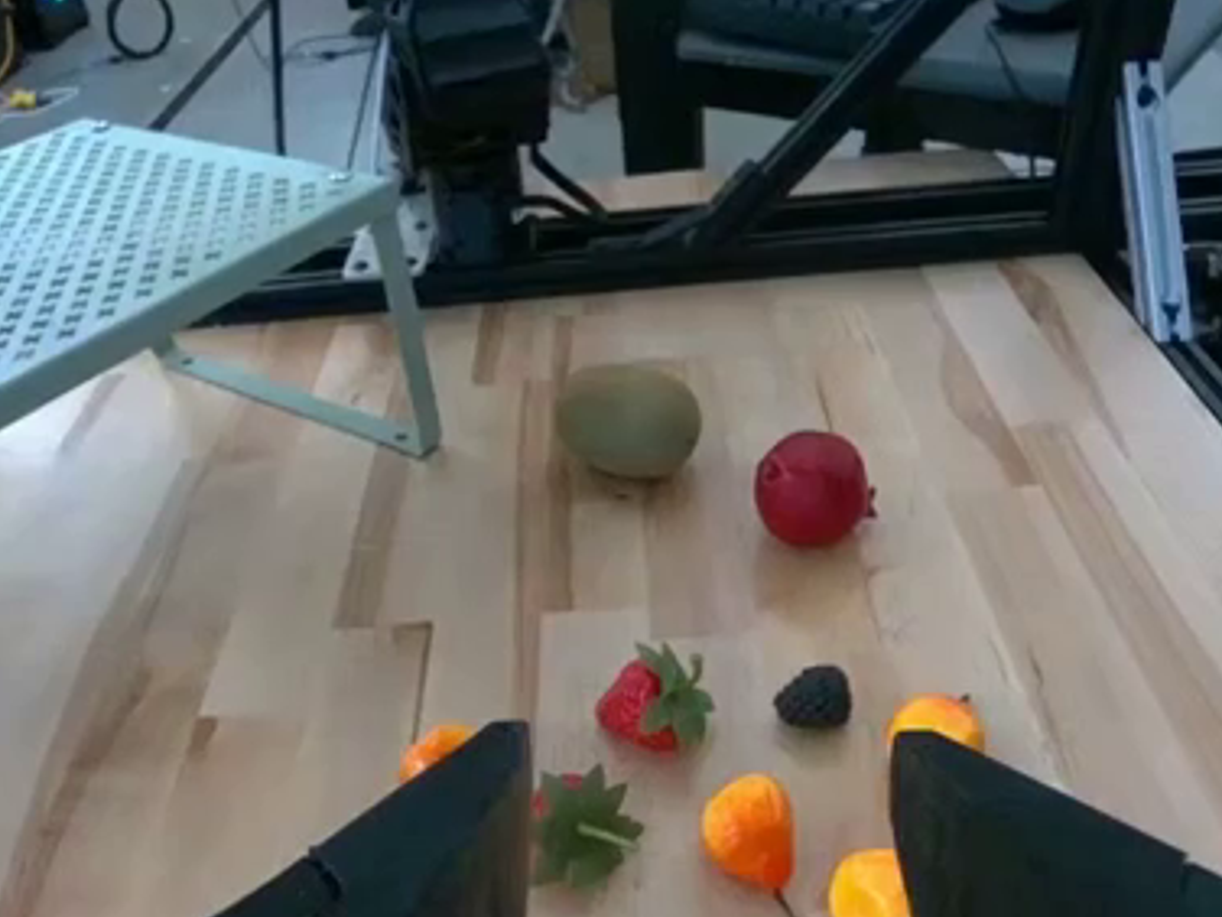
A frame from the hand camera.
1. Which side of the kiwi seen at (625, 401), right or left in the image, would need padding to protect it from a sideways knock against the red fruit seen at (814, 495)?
right
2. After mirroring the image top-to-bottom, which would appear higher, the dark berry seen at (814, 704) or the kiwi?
the dark berry
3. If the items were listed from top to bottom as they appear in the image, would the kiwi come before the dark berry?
yes
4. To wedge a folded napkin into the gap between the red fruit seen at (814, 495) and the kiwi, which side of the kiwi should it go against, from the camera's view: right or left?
right
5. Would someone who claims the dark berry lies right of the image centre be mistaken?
no
